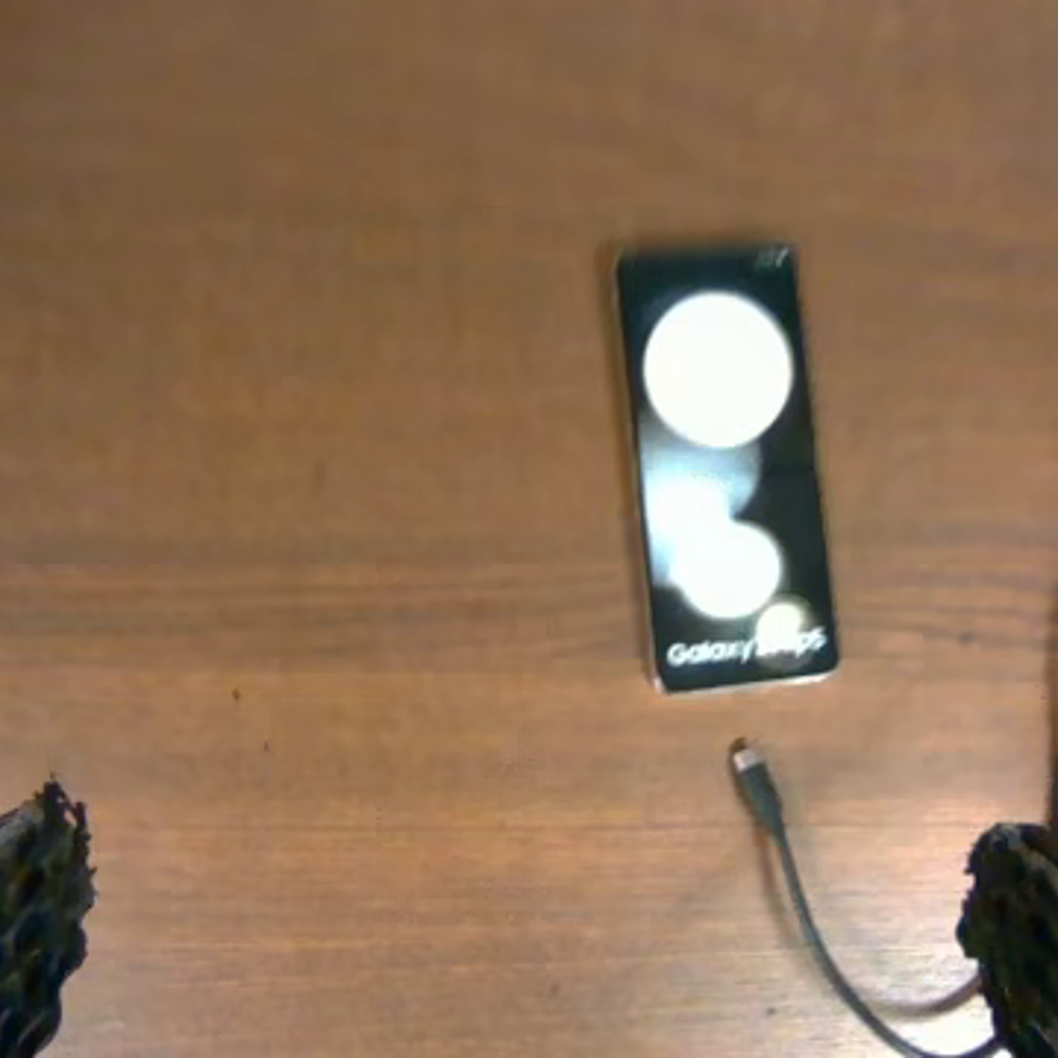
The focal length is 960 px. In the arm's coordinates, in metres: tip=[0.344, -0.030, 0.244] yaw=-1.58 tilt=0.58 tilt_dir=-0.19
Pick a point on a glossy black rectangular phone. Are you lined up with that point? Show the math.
Glossy black rectangular phone: at (739, 589)
Spot straight below the gripper: (462, 699)
Error right in the picture ≈ 0.101 m
Error up in the picture ≈ 0.041 m
Picture right, in the arm's axes = (cos(yaw), sin(yaw)) = (cos(-1.58), sin(-1.58)) = (-0.009, -1.000)
Picture up, in the arm's axes = (-sin(yaw), cos(yaw)) = (1.000, -0.009)
Move = error right * picture right + error up * picture up = 0.101 * (-0.009, -1.000) + 0.041 * (1.000, -0.009) = (0.040, -0.101) m
New position = tip + move = (0.344, -0.030) + (0.040, -0.101) = (0.384, -0.131) m
Distance to move = sqrt(0.040^2 + (-0.101)^2) = 0.109 m
Lined up (within 0.02 m)? 0.109 >= 0.02, so no
